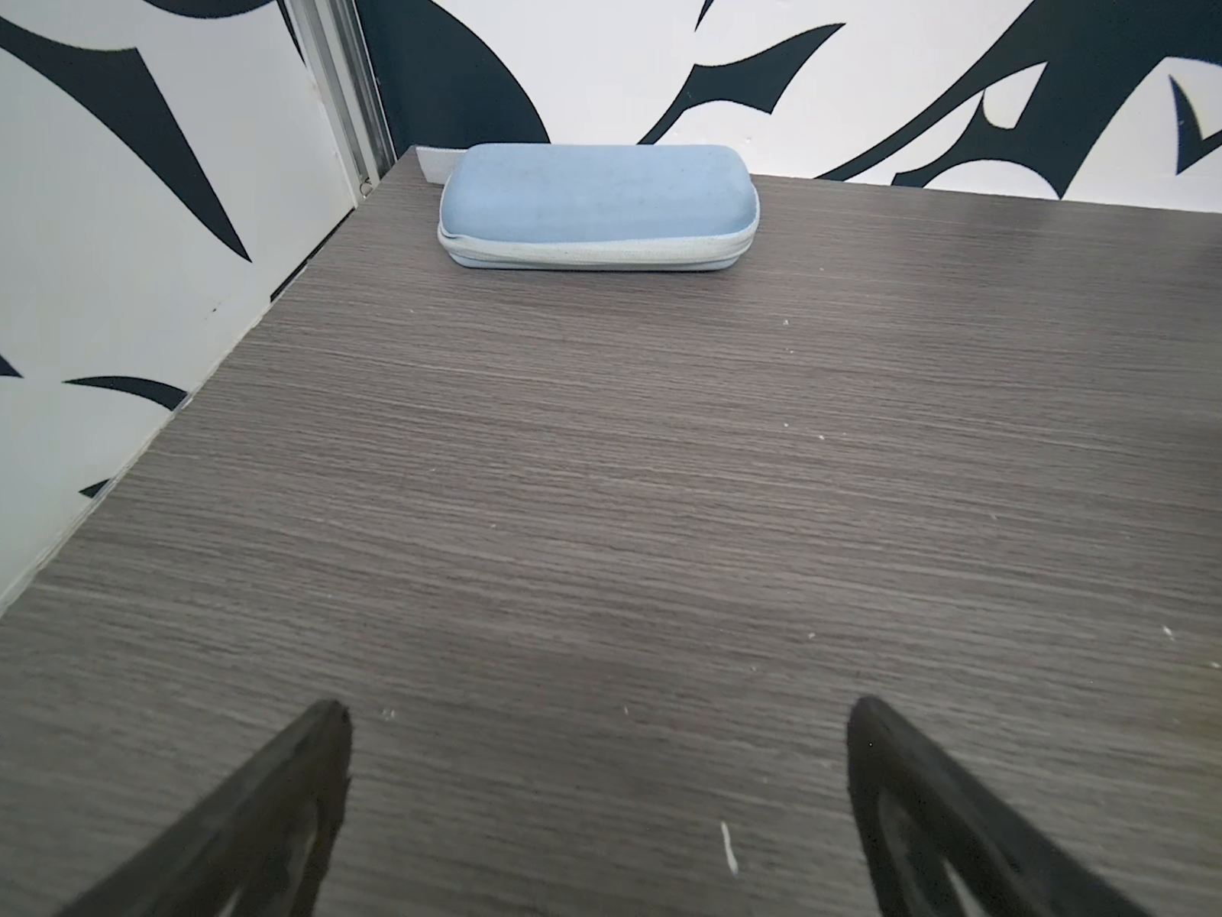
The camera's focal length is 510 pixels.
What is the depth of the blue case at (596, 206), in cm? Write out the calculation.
Real size: about 17.0 cm
Opposite edges: (441, 205), (759, 208)
Apparent size = sqrt((759 - 441)^2 + (208 - 205)^2) = 318 px
Depth = focal length * real size / apparent size = 510 * 17.0 / 318 = 27.3 cm
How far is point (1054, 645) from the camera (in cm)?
16.2
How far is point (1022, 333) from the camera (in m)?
0.259
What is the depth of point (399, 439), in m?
0.216
